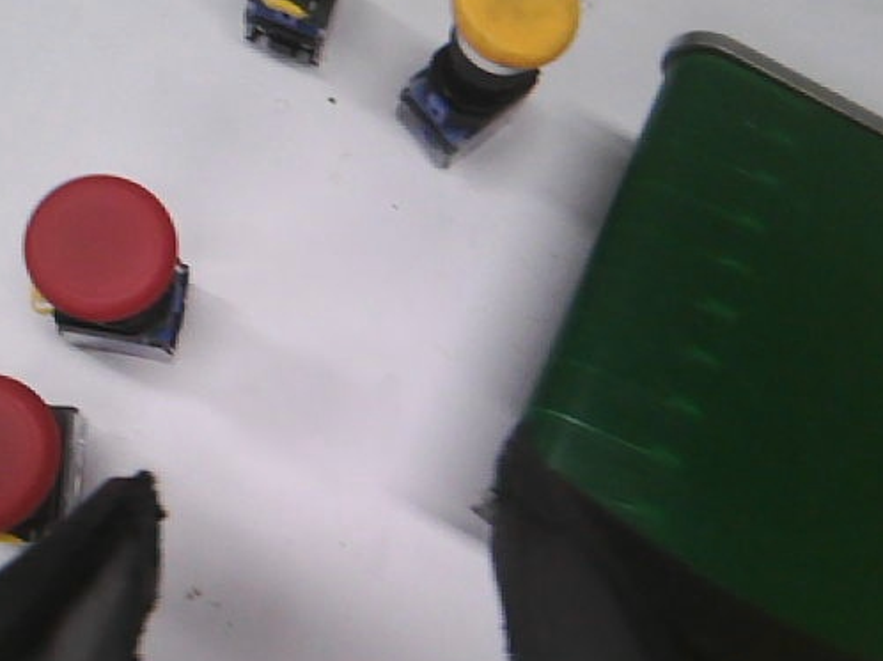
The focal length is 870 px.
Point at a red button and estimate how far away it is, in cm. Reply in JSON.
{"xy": [101, 243], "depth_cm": 22.1}
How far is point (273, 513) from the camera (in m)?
0.285
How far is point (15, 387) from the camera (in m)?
0.212
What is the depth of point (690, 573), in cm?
9.1
